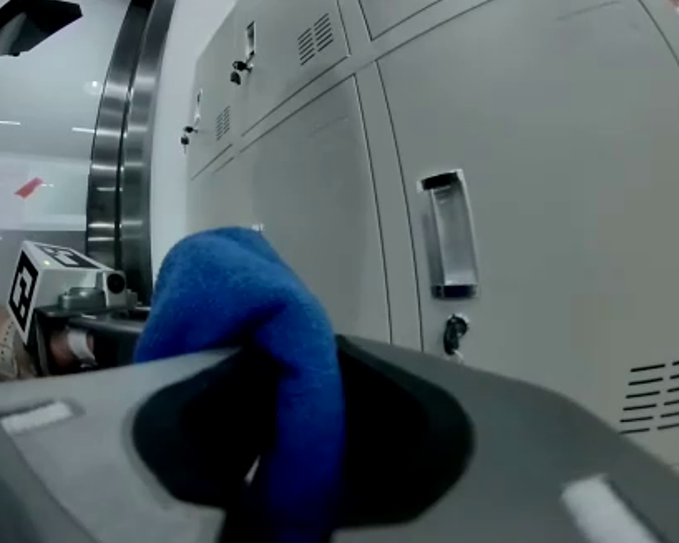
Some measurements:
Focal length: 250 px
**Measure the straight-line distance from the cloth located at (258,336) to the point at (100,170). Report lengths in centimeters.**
approximately 91.0 centimetres

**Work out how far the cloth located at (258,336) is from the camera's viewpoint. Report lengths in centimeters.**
approximately 8.4 centimetres

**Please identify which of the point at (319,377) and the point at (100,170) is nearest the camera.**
the point at (319,377)

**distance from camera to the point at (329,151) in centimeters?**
approximately 27.4 centimetres

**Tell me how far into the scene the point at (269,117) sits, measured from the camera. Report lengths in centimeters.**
approximately 33.8 centimetres

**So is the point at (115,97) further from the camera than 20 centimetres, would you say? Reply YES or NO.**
YES

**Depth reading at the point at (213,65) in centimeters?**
approximately 47.2 centimetres

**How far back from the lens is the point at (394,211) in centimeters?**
approximately 23.7 centimetres

